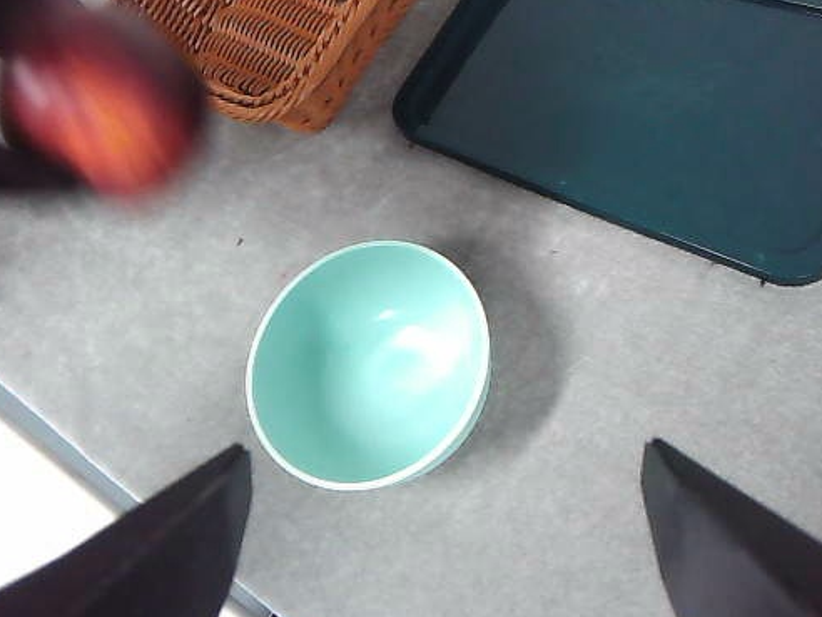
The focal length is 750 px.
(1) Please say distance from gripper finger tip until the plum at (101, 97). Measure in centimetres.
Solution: 13.0
